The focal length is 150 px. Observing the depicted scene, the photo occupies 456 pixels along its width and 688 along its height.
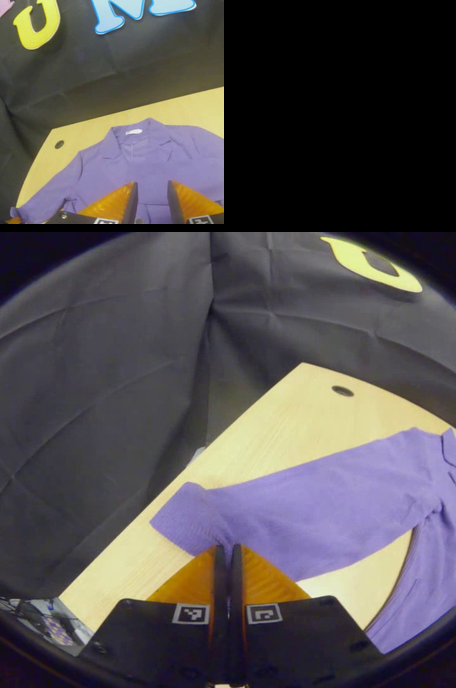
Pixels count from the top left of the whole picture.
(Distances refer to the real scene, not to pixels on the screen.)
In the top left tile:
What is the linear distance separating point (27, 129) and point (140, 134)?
0.815 m

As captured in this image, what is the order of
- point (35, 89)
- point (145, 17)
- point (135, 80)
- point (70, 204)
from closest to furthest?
1. point (70, 204)
2. point (145, 17)
3. point (135, 80)
4. point (35, 89)

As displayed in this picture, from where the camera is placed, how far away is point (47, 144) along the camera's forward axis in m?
0.658

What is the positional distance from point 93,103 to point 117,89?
0.133 metres

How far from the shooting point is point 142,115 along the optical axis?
1.821ft

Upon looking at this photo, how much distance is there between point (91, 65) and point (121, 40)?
0.515 ft

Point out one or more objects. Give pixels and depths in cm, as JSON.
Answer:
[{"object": "purple garment", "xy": [153, 163], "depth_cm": 33.1}]

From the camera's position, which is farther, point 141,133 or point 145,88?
point 145,88

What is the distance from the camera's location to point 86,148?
51.3 centimetres

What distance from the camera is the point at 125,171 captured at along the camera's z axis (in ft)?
1.124

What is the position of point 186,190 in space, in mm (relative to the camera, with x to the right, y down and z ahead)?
(65, 84, 107)

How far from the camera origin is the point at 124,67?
52.1cm

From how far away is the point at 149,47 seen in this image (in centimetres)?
45.5

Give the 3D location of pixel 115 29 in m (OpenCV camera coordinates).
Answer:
(-0.006, -0.318, 0.440)

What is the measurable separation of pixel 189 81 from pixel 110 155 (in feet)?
1.390

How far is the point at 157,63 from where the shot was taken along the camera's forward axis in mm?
488

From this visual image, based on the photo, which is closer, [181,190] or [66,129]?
[181,190]

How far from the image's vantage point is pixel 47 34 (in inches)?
19.41
